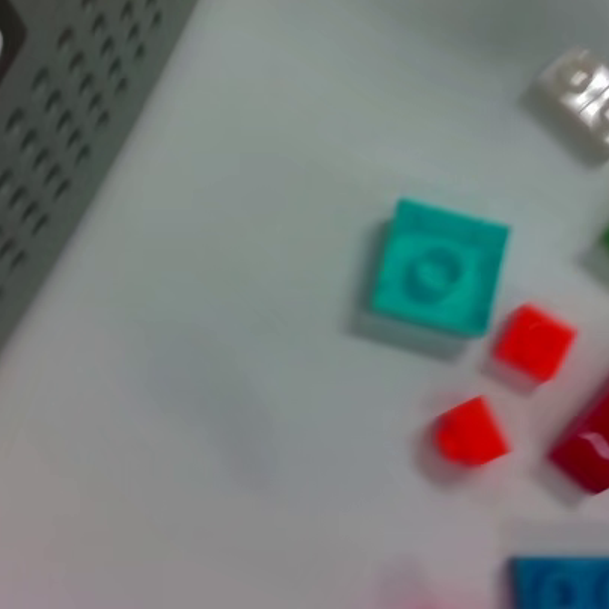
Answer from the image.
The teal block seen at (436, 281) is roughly 3.1 centimeters across.
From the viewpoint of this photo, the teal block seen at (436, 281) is 24.9 centimeters away.
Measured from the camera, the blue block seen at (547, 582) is 22.8 centimeters away.
